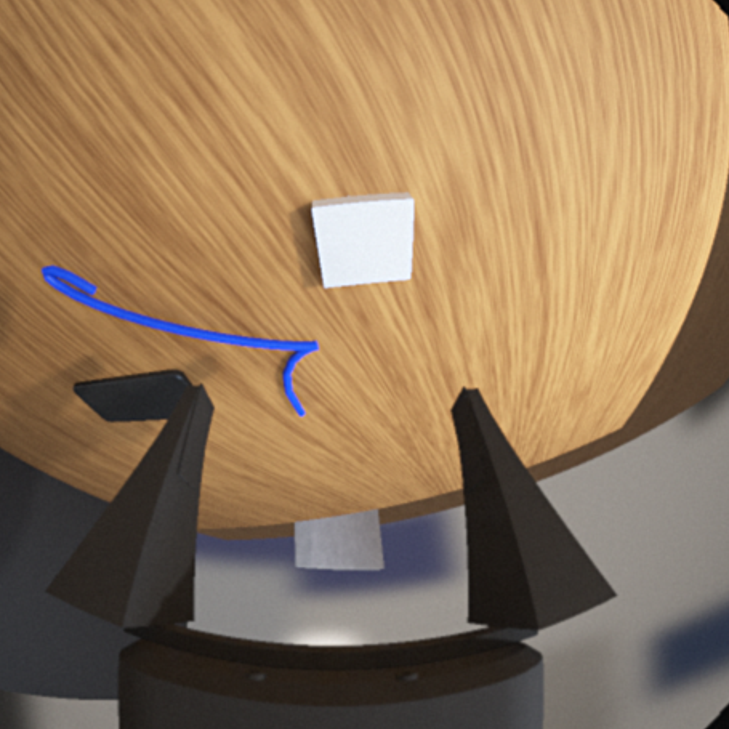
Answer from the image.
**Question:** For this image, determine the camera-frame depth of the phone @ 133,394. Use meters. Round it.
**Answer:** 0.24 m.

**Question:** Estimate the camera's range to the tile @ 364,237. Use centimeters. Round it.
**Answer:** 16 cm.

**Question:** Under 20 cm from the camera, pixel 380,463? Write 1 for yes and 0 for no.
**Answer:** 0

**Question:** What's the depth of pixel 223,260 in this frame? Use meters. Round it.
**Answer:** 0.17 m.

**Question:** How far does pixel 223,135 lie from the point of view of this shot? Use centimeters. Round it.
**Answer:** 11 cm.

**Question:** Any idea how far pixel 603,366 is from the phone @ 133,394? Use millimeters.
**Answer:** 494 mm.

